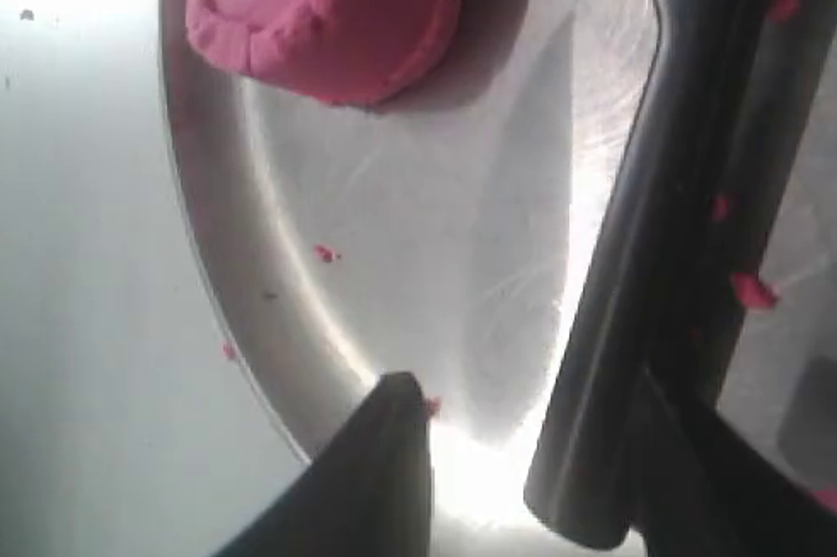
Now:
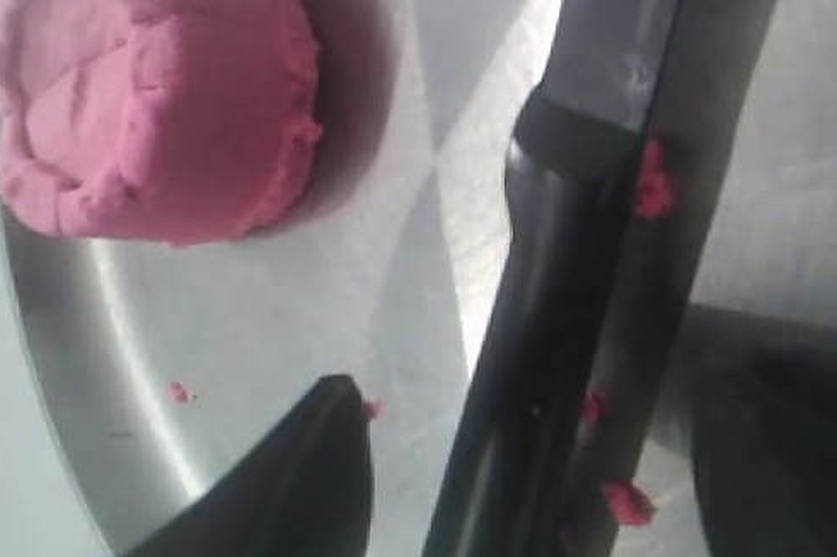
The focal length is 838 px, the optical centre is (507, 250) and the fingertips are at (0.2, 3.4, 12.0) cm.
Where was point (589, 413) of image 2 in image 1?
[719, 211]
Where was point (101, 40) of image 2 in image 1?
out of view
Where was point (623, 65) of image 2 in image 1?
out of view
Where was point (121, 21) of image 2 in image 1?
out of view
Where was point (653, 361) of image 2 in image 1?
[781, 153]
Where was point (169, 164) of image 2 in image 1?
out of view
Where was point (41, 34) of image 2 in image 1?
out of view
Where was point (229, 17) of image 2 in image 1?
out of view
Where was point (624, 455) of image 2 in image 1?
[753, 243]
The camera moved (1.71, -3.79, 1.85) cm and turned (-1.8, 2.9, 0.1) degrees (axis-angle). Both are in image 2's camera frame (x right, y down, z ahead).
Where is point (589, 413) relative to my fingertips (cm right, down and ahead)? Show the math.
Match in image 1: (719, 211)
Lens distortion: small
Without the rotation = (719, 211) rotated by (1.8, -2.9, -0.1) degrees = (675, 185)
Disparity in y = 185 − 413 = -228 px
Pixels from centre = 185 − 250 = -65 px
Depth = (focal length × move down − pixels from centre × move ahead) ÷ disparity = (838 × (-3.79) − (-65) × 1.85) ÷ (-228) = (-3176.02 − (-120.25)) ÷ (-228) = -3055.77 ÷ (-228) = 13.4 cm
Right of the camera = (x − centre x) × depth ÷ focal length = (589 − 507) × 13.4 ÷ 838 = 1.3 cm
Down from the camera = (y − centre y) × depth ÷ focal length = (413 − 250) × 13.4 ÷ 838 = 2.6 cm
Offset = (right, down, depth) − fingertips = (1.3, 2.6, 13.4) − (0.2, 3.4, 12.0) = (1.1, -0.8, 1.4) cm
Is that point where the fingertips would close? no
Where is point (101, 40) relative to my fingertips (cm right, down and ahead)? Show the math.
Match in image 1: out of view, so can't triangulate
Depth by eye ≈ 14.3 cm
Right of the camera = (x − centre x) × depth ÷ focal length = (101 − 507) × 14.3 ÷ 838 = -6.9 cm
Down from the camera = (y − centre y) × depth ÷ focal length = (40 − 250) × 14.3 ÷ 838 = -3.6 cm
Offset = (right, down, depth) − fingertips = (-6.9, -3.6, 14.3) − (0.2, 3.4, 12.0) = (-7.1, -7.0, 2.3) cm
Is that point where the fingertips would close? no
